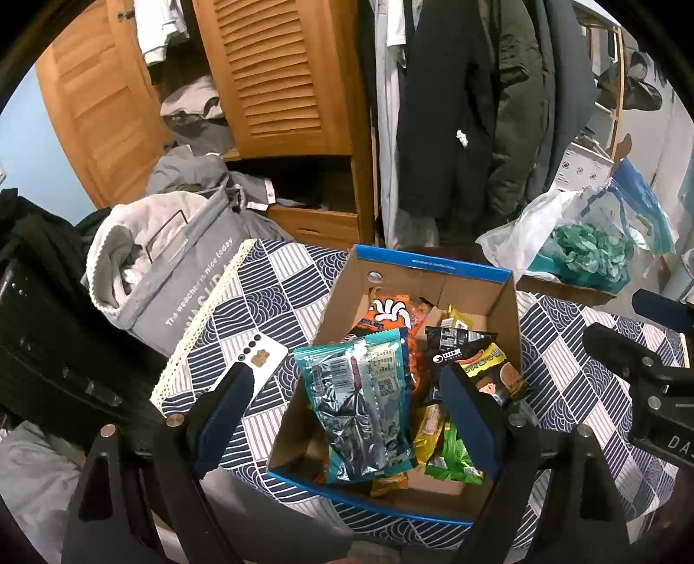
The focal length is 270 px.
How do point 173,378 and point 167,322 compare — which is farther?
point 167,322

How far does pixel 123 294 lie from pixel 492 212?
0.766m

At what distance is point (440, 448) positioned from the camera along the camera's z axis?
24.8 centimetres

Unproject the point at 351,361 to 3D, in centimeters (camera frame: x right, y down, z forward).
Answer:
(0.5, 5.7, 21.5)

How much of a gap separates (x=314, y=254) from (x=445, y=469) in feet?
1.365

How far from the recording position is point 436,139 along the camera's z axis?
45.5cm

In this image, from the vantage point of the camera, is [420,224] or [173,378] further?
[420,224]

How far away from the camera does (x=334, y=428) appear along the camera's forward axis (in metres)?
0.204

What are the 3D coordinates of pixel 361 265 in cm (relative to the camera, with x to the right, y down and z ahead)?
(2.4, -3.9, 38.5)

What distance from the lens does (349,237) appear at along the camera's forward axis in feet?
2.830

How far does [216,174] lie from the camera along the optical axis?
2.198 ft

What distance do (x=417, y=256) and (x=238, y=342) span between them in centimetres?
31.1

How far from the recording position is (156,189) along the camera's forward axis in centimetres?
59.0

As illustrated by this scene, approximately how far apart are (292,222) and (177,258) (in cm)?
53.5

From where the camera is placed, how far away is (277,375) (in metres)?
0.376

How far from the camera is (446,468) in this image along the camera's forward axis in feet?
0.784
